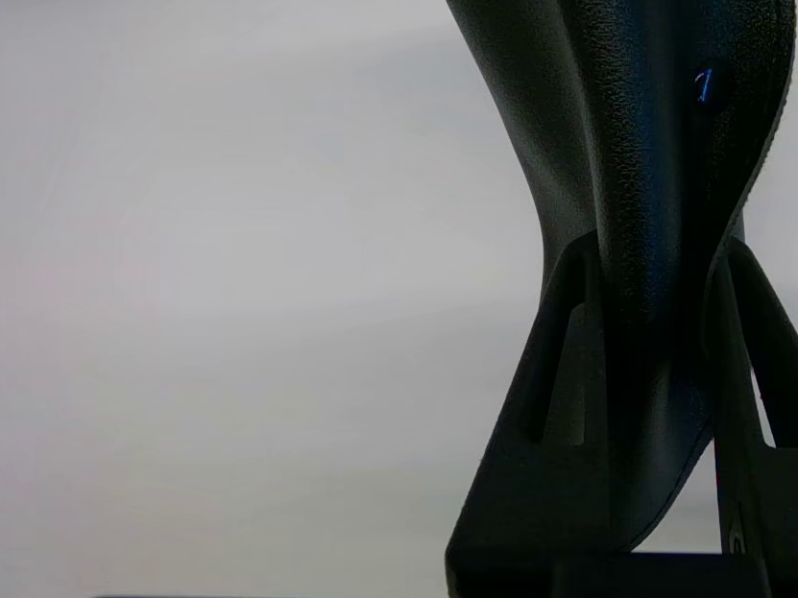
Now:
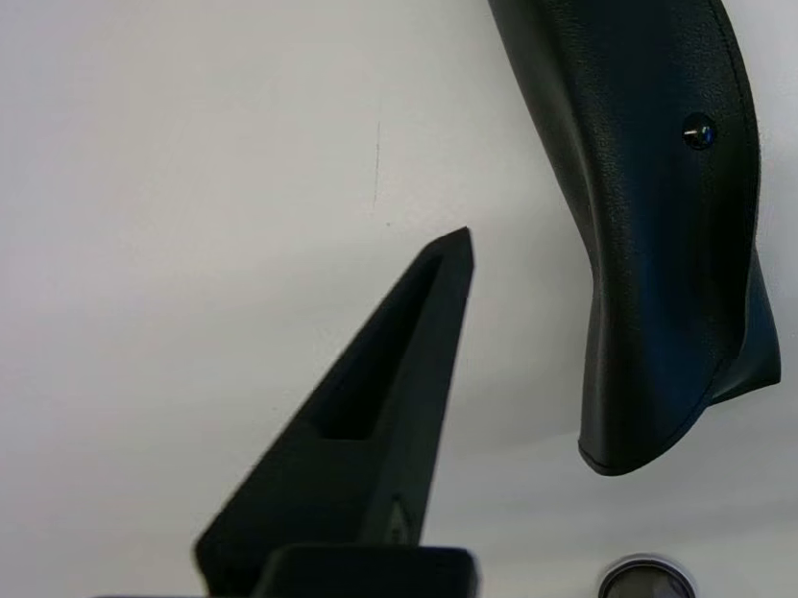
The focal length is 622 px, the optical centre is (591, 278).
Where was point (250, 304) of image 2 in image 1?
[517, 285]
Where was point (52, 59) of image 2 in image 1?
[397, 56]
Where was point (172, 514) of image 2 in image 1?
[402, 466]
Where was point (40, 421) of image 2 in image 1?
[307, 360]
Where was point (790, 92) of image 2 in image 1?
out of view
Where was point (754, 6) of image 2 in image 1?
out of view
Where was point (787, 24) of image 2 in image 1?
out of view
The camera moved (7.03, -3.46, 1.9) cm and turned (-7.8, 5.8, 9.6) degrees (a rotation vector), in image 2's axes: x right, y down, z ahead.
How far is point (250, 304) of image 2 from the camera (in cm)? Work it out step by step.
Same point in image 1: (517, 285)
Lens distortion: small
Without the rotation = (517, 285) rotated by (7.8, -5.8, -9.6) degrees = (447, 218)
Shift in x = 447 − 250 = 197 px
Pixels from centre = 447 − 591 = -144 px
Depth = (focal length × move right − pixels from centre × move ahead) / shift = (622 × 7.03 − (-144) × 1.9) / 197 = (4372.66 − (-273.6)) / 197 = 4646.26 / 197 = 23.6 cm
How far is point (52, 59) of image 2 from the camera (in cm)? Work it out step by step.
Same point in image 1: (397, 56)
Lens distortion: small
Without the rotation = (397, 56) rotated by (7.8, -5.8, -9.6) degrees = (266, -11)
Shift in x = 266 − 52 = 214 px
Pixels from centre = 266 − 591 = -325 px
Depth = (focal length × move right − pixels from centre × move ahead) / shift = (622 × 7.03 − (-325) × 1.9) / 214 = (4372.66 − (-617.5)) / 214 = 4990.16 / 214 = 23.3 cm
